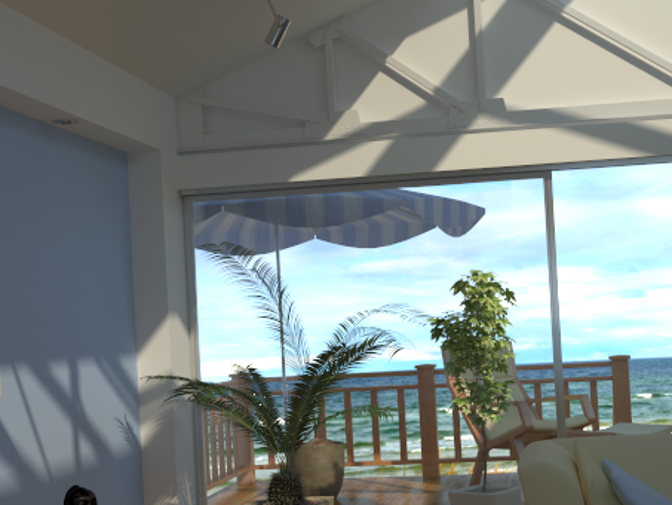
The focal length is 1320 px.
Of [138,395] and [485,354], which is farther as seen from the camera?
[138,395]

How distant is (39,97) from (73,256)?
3.55 ft

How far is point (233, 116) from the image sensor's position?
26.0ft

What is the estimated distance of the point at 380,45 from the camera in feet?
25.5

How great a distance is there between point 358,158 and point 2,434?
2865 mm

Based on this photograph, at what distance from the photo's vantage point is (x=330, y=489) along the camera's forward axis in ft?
25.4

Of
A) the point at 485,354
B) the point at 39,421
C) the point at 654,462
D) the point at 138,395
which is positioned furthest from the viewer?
the point at 138,395

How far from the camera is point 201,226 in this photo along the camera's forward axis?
313 inches

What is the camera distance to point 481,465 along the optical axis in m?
7.59

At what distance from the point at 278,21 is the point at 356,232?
166 cm

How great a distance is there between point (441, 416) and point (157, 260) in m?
1.87

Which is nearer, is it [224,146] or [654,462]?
[654,462]

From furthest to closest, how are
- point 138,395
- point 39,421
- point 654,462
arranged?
point 138,395, point 39,421, point 654,462

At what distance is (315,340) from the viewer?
779cm

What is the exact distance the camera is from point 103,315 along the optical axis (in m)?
7.03

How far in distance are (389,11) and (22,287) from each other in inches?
116

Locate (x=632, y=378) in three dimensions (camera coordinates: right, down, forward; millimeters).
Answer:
(3135, 1326, 13846)

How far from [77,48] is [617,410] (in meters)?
4.90

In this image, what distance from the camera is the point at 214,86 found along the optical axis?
7.94 meters

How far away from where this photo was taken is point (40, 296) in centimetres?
621

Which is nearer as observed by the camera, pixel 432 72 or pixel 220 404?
pixel 220 404

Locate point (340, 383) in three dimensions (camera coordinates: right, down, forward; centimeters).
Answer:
(3, 78, 775)

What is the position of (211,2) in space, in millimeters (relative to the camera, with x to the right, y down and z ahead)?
(-619, -1240, 6583)
